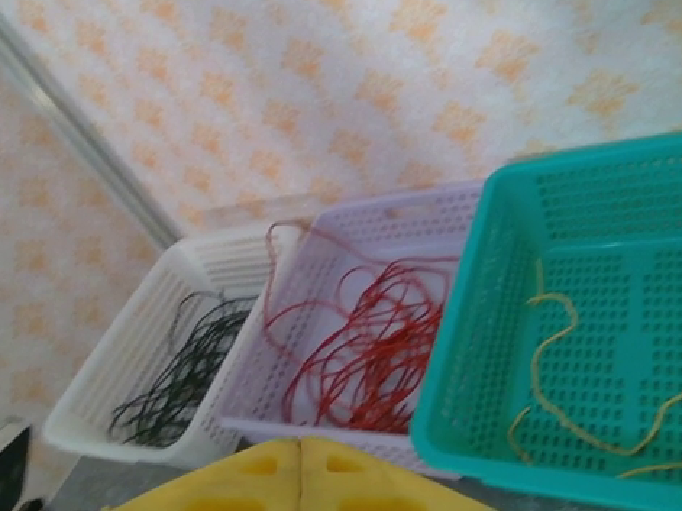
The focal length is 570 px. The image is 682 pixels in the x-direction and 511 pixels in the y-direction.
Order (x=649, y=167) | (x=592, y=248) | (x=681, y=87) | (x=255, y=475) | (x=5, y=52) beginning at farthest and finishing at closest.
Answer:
(x=5, y=52)
(x=592, y=248)
(x=649, y=167)
(x=681, y=87)
(x=255, y=475)

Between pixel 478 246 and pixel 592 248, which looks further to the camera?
pixel 592 248

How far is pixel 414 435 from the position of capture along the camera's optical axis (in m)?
0.432

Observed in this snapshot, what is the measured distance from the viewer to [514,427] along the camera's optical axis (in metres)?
0.510

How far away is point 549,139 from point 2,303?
0.740 meters

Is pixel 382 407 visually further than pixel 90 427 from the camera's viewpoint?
No

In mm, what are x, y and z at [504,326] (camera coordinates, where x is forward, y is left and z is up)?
(556, -156, -68)

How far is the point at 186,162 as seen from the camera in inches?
33.42

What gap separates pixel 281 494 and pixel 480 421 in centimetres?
44.9

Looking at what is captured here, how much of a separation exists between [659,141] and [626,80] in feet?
0.218

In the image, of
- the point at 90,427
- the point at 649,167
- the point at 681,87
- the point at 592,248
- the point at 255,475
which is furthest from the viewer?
the point at 90,427

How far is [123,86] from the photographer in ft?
2.543

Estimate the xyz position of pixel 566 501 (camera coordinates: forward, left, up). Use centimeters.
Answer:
(45.3, -17.6, -19.3)

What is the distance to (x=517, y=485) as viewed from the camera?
0.372m

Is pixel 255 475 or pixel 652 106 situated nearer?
pixel 255 475

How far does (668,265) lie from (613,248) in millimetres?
56

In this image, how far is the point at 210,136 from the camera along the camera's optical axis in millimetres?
788

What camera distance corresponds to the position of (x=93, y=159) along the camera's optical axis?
879 millimetres

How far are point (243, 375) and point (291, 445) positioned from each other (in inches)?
21.58

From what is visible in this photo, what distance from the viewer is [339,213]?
764mm

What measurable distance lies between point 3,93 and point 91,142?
0.139 meters

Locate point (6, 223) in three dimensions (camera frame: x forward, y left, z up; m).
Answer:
(0.777, 0.480, 0.046)

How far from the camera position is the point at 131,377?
762 mm
